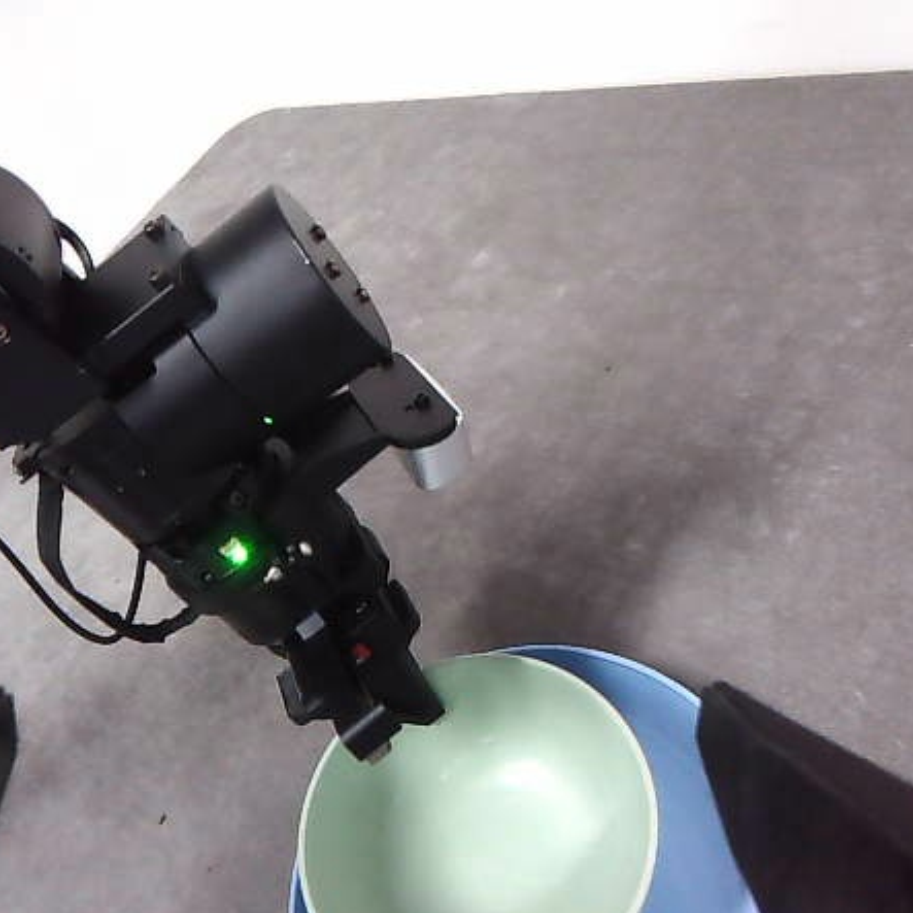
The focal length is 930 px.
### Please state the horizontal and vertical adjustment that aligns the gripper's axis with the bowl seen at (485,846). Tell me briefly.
Shift 5.2 cm right and 20.0 cm down.

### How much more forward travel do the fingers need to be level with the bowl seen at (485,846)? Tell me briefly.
It's 19.8 cm.

